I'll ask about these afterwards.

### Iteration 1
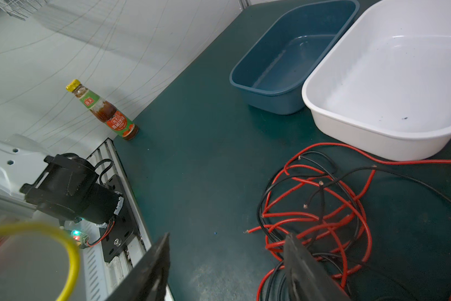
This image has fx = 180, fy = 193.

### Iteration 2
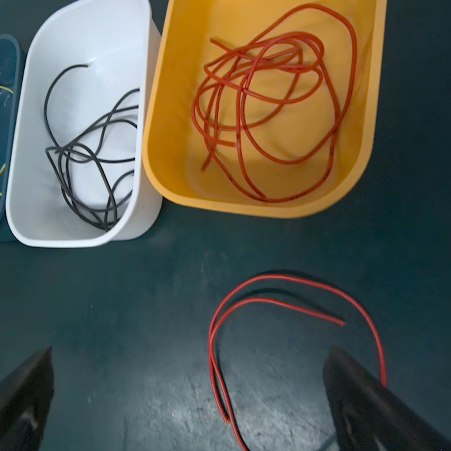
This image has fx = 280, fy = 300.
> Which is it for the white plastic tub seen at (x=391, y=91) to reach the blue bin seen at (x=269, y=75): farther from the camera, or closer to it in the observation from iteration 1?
Farther
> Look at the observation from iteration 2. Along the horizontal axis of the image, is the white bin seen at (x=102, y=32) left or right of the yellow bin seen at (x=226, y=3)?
Left
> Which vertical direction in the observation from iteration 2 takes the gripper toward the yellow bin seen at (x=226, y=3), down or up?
Up
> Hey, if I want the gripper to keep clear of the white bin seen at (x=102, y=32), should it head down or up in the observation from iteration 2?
Down
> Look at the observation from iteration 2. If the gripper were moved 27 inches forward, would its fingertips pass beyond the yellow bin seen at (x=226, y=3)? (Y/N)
Y
